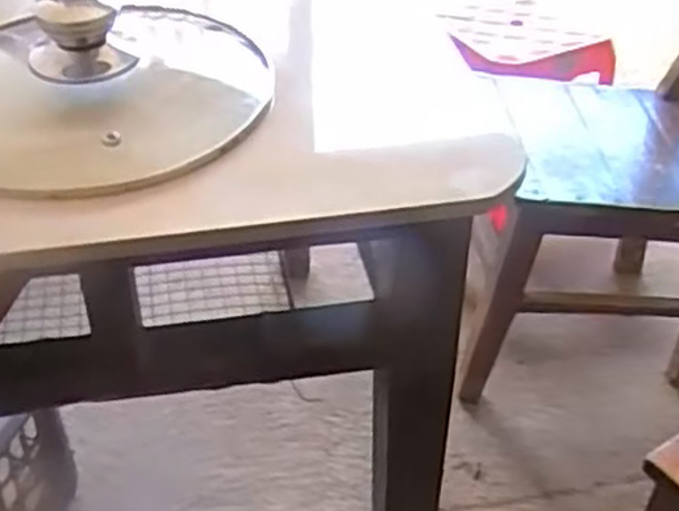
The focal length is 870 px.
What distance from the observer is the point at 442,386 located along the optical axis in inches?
31.56

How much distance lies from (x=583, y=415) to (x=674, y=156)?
14.59 inches

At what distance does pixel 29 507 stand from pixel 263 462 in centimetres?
29.7

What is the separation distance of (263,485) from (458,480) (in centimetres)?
25.0

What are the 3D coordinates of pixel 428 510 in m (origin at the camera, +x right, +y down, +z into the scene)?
(0.090, 0.262, 0.917)

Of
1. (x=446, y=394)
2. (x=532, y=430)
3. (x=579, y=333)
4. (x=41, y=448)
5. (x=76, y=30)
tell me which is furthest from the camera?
(x=579, y=333)

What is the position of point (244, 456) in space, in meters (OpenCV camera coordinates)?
(-0.127, 0.264, 1.151)

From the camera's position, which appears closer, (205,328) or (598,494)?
(205,328)

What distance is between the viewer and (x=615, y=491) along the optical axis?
44.25 inches

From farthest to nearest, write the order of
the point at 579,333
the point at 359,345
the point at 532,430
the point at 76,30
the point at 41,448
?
the point at 579,333 → the point at 532,430 → the point at 41,448 → the point at 359,345 → the point at 76,30

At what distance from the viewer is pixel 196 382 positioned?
590 millimetres

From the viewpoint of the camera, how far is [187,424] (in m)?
1.189

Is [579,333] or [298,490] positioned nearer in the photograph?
[298,490]

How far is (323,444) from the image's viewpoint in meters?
1.174

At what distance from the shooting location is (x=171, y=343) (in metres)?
0.596

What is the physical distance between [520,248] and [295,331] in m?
0.555

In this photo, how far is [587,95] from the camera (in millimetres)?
1236

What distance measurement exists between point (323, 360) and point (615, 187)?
59.7 centimetres

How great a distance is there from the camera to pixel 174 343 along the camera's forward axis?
59.7 centimetres

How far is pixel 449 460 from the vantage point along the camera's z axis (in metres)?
1.159

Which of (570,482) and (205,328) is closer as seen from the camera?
(205,328)

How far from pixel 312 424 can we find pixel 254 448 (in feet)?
0.283

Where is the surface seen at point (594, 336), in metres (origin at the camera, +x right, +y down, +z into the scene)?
(0.376, 0.120, 1.334)
